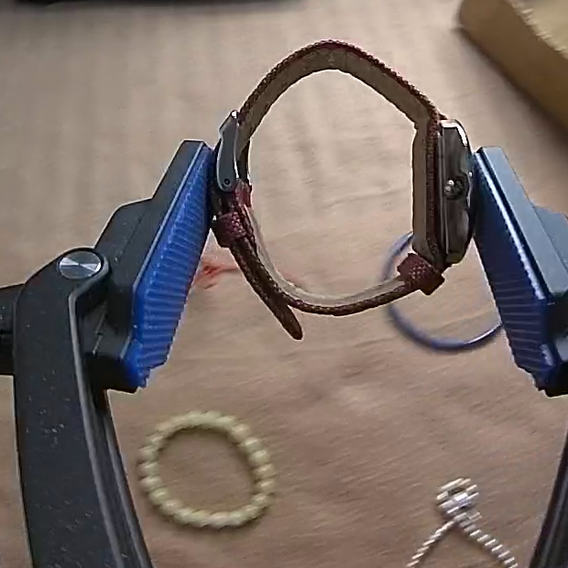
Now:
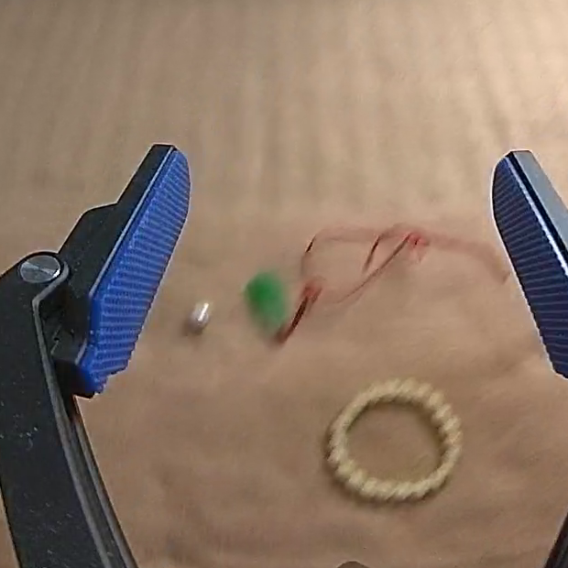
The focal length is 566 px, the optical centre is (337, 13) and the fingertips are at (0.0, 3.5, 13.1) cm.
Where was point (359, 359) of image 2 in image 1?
[164, 388]
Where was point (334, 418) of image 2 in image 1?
[142, 445]
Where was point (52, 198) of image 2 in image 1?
out of view
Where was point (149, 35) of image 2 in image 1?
out of view
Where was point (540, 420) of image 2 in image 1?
[359, 452]
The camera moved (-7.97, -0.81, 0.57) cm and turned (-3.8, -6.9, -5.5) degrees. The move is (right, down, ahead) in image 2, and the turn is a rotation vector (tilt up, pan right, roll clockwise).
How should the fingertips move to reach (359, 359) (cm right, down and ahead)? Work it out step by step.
In image 1: (164, 388)
Lens distortion: too large to triangulate
Depth by eye ≈ 22.6 cm
Right of the camera ≈ 1.0 cm
Down from the camera ≈ 16.0 cm
Offset = (right, down, depth) − fingertips = (1.0, 16.0, 22.6) − (0.0, 3.5, 13.1) = (1.0, 12.5, 9.5) cm
If I closed now, would that point be between the fingertips? no
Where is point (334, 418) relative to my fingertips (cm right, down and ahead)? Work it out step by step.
In image 1: (142, 445)
Lens distortion: too large to triangulate
Depth by eye ≈ 20.6 cm
Right of the camera ≈ -0.1 cm
Down from the camera ≈ 18.2 cm
Offset = (right, down, depth) − fingertips = (-0.1, 18.2, 20.6) − (0.0, 3.5, 13.1) = (-0.1, 14.7, 7.5) cm
If I closed now, would that point be between the fingertips? no
